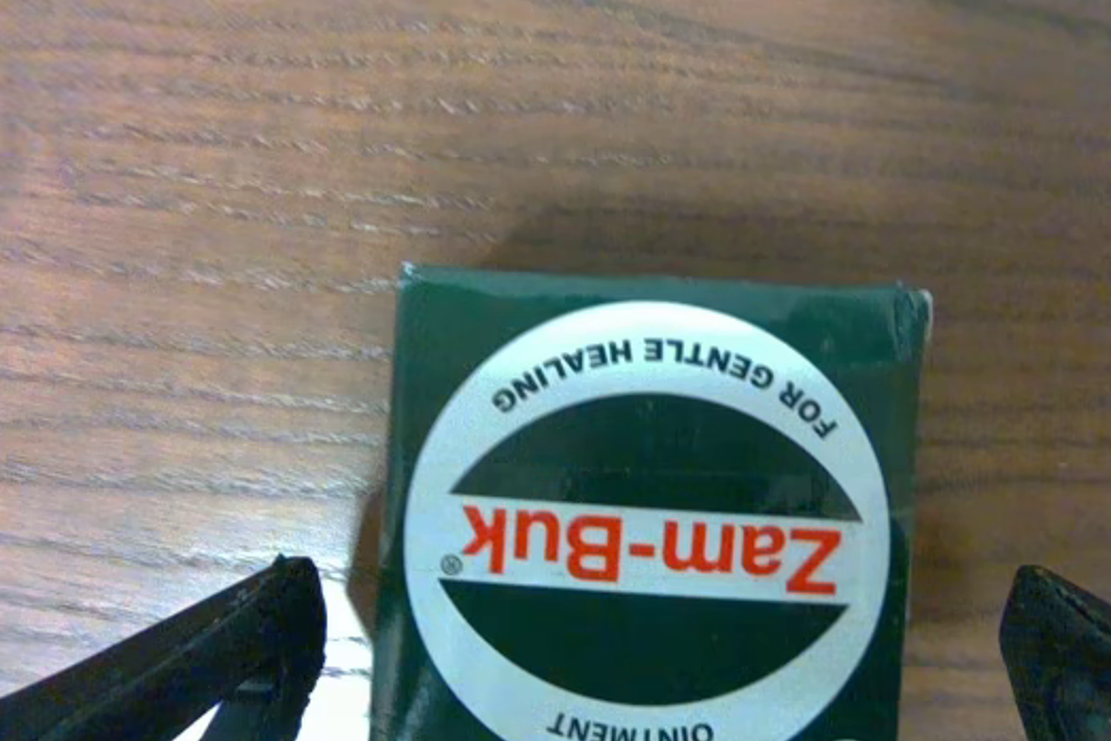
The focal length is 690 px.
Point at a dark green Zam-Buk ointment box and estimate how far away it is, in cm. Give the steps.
Pixel: (651, 506)
Edge pixels: (384, 507), (911, 529)
Span in the image = √((911 - 384)² + (529 - 507)²) = 527 px
True span ≈ 6.1 cm
Depth = focal length · true span / span in the image = 690 · 6.1 / 527 = 8.0 cm
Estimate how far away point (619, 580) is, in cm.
7.8
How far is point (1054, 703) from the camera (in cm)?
8.3
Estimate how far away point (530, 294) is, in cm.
7.9
